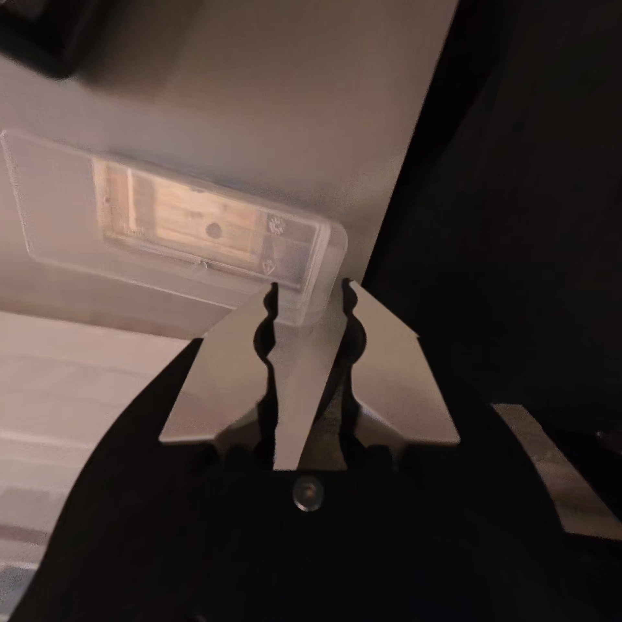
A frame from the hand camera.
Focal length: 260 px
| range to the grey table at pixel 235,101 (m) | 0.139 |
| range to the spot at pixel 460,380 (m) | 0.077 |
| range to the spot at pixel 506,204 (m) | 0.158 |
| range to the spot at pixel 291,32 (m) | 0.129 |
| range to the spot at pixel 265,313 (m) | 0.105 |
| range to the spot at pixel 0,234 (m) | 0.164 |
